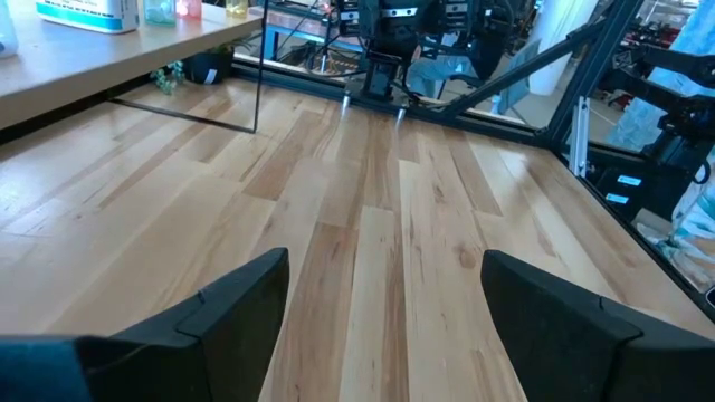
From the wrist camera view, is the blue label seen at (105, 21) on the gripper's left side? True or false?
true
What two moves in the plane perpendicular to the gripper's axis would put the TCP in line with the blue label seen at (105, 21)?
To line the gripper up with the blue label seen at (105, 21) in its own frame, it should move 0.171 m left and 0.087 m up.
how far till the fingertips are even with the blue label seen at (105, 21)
The blue label seen at (105, 21) is 0.155 m ahead.
